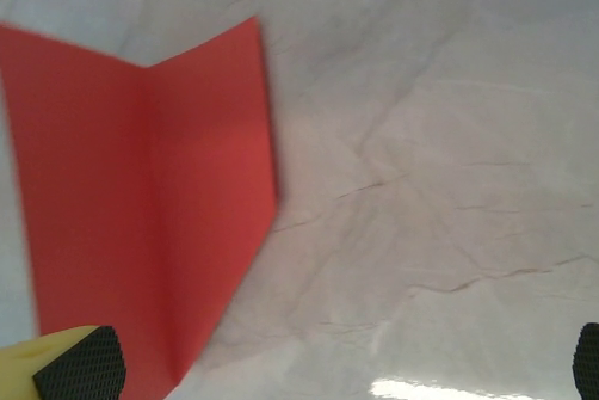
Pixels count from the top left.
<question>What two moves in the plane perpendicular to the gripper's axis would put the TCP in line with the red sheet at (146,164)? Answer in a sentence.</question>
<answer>You'd move 114 millimetres left and 43 millimetres down.</answer>
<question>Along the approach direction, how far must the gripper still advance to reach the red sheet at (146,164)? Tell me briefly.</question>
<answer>175 millimetres or so.</answer>
